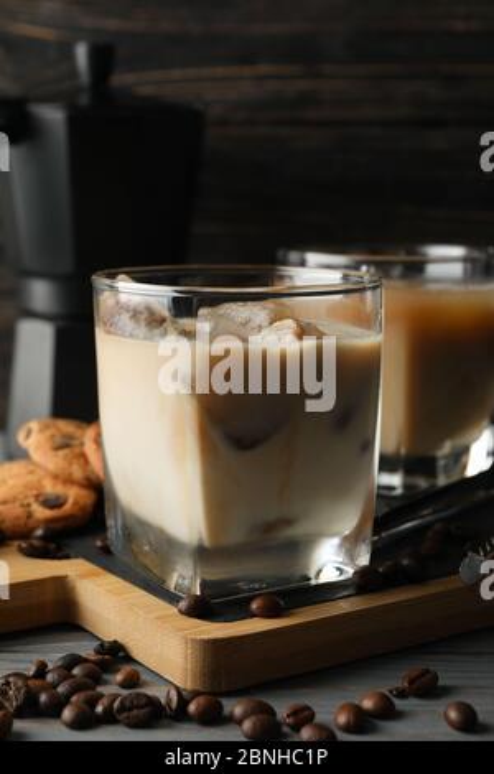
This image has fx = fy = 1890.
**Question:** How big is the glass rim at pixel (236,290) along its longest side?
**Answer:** ~0.085 m.

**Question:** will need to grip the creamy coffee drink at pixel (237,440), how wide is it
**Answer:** ~0.094 m.

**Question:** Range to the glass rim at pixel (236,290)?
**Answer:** ~0.529 m.

